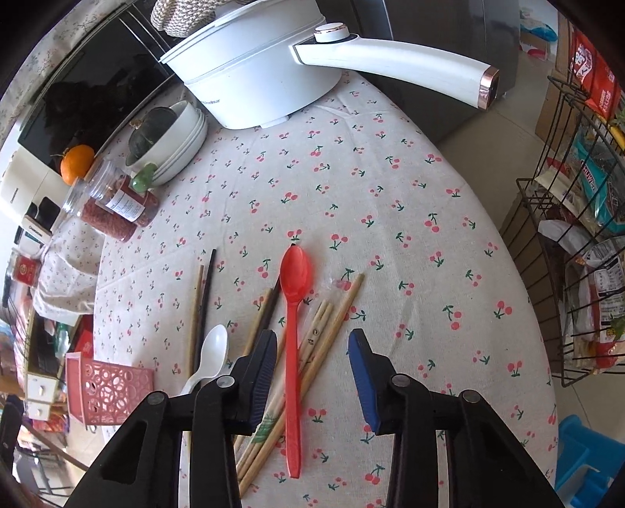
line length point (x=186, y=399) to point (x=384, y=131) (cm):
28
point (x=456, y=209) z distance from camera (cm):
17
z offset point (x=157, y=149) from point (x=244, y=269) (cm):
4
